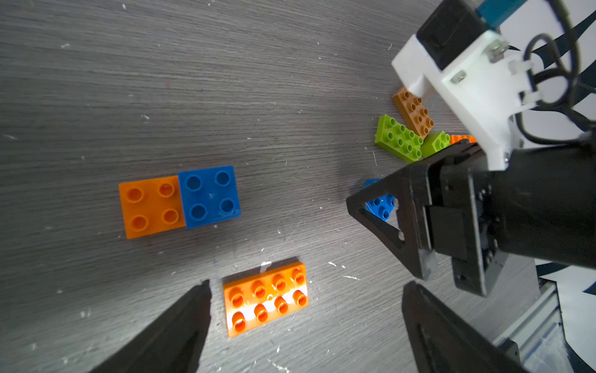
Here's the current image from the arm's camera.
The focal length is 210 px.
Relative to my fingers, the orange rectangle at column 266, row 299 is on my left.
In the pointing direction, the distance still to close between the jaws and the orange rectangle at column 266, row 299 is 0.04 m.
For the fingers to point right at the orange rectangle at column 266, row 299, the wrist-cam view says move down.
